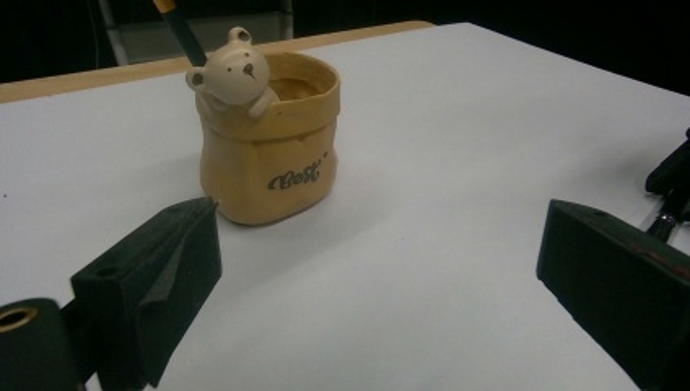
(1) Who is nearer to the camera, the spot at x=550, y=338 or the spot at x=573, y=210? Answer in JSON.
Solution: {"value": "spot at x=573, y=210"}
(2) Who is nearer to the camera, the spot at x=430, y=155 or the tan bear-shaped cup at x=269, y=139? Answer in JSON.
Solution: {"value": "tan bear-shaped cup at x=269, y=139"}
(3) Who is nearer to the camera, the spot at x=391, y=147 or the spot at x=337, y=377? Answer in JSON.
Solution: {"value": "spot at x=337, y=377"}
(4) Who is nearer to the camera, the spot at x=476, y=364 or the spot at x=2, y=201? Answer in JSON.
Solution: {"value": "spot at x=476, y=364"}
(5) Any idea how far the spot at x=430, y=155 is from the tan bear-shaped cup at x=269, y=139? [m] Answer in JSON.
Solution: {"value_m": 0.153}
